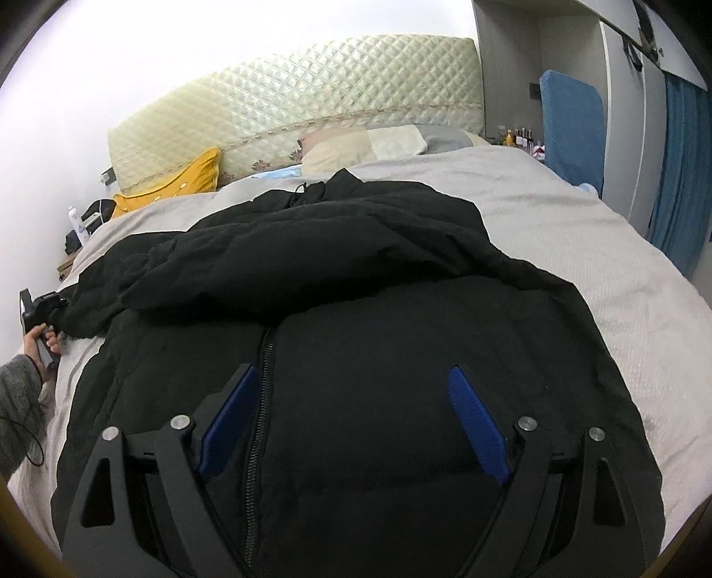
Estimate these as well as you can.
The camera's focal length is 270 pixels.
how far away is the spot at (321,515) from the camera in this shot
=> 112mm
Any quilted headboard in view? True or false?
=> true
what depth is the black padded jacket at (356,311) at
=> 228mm
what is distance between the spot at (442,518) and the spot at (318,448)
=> 83mm
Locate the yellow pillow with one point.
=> (177,182)
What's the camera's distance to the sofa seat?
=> I'd need a view that shows the sofa seat, and this one doesn't.
